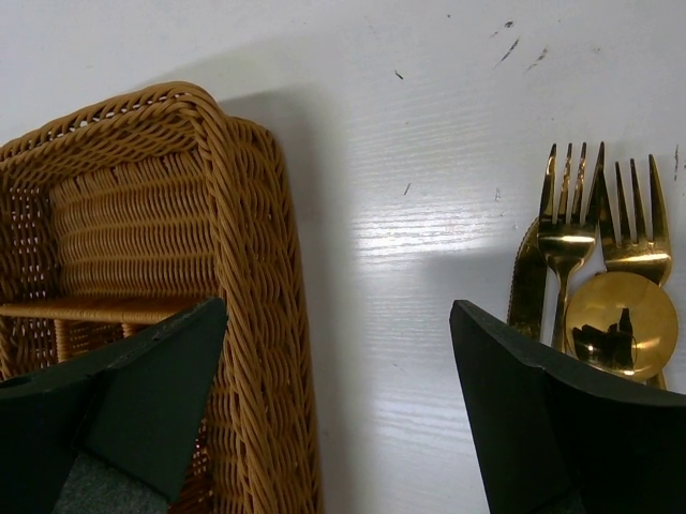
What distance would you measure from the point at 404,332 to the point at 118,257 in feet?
0.82

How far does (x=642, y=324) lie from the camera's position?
172mm

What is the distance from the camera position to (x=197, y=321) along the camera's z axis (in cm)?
12.4

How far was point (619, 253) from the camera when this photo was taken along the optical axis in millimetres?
177

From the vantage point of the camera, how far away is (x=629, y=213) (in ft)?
0.57

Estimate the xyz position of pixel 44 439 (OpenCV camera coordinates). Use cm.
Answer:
(-4.7, 2.8, 6.3)

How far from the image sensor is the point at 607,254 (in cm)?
17.9

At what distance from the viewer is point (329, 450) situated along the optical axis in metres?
0.26

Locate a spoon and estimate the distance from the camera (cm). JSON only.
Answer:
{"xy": [622, 321], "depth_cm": 17.6}

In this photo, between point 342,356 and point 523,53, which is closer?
point 523,53

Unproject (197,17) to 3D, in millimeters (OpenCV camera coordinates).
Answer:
(-106, -161, 284)

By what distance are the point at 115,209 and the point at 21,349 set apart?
155 millimetres

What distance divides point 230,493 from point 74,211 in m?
0.27

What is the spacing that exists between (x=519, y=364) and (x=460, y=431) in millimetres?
151

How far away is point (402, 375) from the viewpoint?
0.769 feet

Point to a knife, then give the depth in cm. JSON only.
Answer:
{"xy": [527, 278], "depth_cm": 19.6}

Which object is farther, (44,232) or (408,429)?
(44,232)

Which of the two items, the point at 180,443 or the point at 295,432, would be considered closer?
the point at 180,443

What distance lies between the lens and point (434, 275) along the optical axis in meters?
0.22
